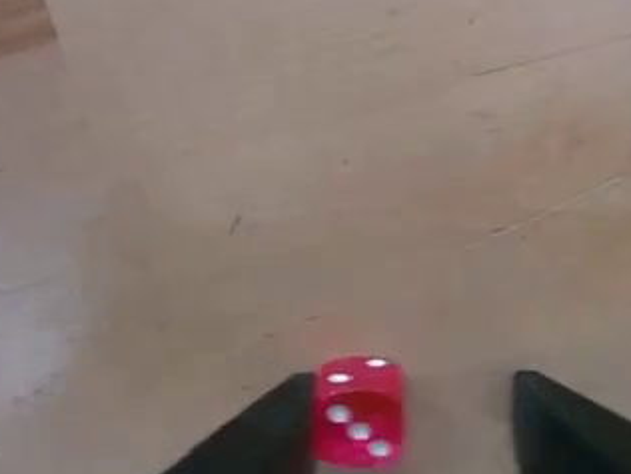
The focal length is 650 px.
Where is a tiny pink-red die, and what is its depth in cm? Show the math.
Position in the image: (360, 417)
Edge pixels: (359, 357), (359, 467)
Size in the image = 467 - 357 = 110 px
Physical size ≈ 1.7 cm
Depth = focal length * physical size / size in the image = 650 * 1.7 / 110 = 10.0 cm
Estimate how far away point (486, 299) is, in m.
0.10
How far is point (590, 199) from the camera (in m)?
0.10
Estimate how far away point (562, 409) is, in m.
0.09
